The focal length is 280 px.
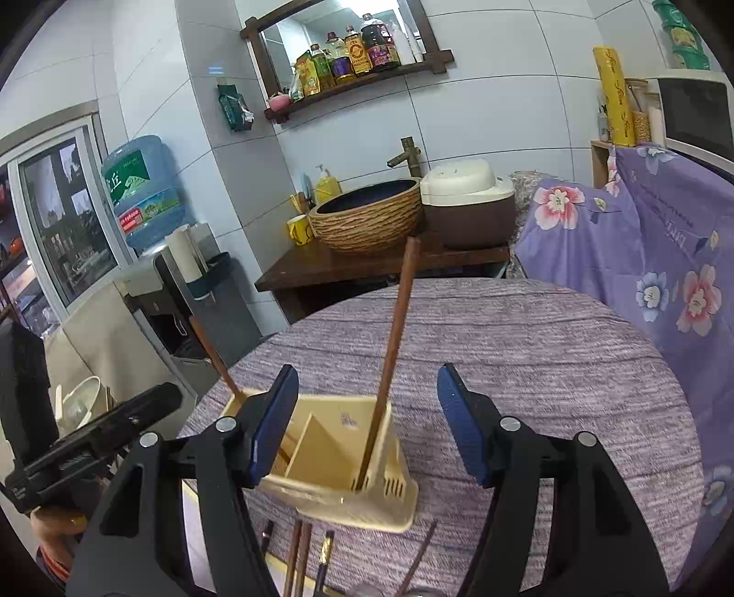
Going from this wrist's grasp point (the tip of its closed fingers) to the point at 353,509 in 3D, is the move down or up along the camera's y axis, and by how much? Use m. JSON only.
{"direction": "down", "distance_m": 0.109}

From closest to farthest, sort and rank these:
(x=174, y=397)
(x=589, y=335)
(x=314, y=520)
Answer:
1. (x=174, y=397)
2. (x=314, y=520)
3. (x=589, y=335)

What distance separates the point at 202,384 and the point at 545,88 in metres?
1.784

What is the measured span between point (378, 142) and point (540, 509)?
114.0 centimetres

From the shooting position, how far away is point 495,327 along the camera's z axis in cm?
40.5

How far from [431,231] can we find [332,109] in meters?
0.643

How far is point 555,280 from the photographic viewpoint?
0.553 metres

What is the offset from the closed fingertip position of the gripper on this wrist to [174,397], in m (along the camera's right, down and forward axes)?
(-0.124, 0.027, 0.011)

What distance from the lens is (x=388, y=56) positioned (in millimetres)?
676

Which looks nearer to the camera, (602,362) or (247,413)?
(247,413)

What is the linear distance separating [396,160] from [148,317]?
43.35 inches

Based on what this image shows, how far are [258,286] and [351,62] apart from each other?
868 millimetres

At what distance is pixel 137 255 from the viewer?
0.885m

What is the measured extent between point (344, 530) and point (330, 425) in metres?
0.138

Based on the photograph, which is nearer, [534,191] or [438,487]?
[438,487]

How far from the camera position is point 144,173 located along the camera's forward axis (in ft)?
2.088

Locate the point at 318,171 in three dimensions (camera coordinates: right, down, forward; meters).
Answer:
(-0.208, -0.528, 1.097)

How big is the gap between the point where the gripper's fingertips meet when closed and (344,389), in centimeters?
28.6

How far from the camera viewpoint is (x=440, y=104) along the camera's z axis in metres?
0.831

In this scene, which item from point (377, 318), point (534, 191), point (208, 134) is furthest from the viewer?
point (208, 134)

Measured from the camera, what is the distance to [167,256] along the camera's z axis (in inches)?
28.15

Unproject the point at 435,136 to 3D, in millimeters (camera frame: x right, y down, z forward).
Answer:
(250, -594, 910)

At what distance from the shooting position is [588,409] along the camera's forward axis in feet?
0.763

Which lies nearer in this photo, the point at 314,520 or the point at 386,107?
the point at 314,520

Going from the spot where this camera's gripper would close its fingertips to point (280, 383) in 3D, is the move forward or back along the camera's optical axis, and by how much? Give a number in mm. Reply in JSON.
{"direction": "back", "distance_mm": 26}

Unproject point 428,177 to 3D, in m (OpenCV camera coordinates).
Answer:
(0.144, -0.284, 0.625)

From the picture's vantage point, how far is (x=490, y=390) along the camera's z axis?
31.7 cm
